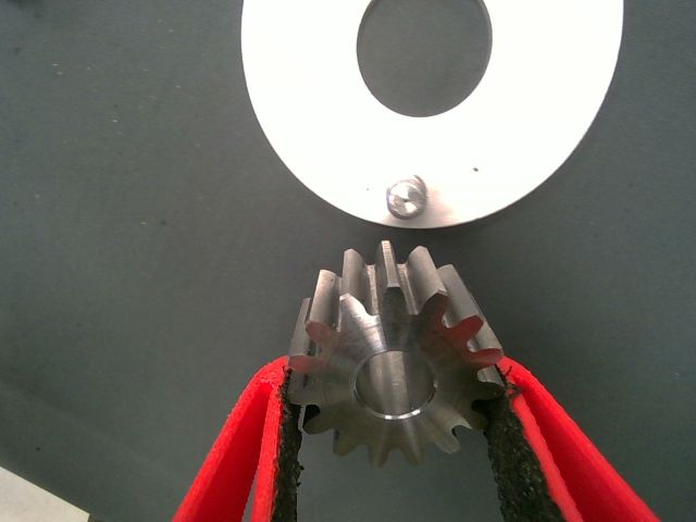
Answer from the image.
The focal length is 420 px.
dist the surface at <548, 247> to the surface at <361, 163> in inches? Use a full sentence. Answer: From the surface at <548, 247> to the surface at <361, 163> it is 3.4 inches.
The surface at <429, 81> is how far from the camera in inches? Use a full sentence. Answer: From the viewpoint of this photo, the surface at <429, 81> is 6.5 inches away.
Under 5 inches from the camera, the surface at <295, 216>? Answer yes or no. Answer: no
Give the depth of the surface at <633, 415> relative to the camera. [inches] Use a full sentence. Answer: Looking through the camera, the surface at <633, 415> is about 7.8 inches away.
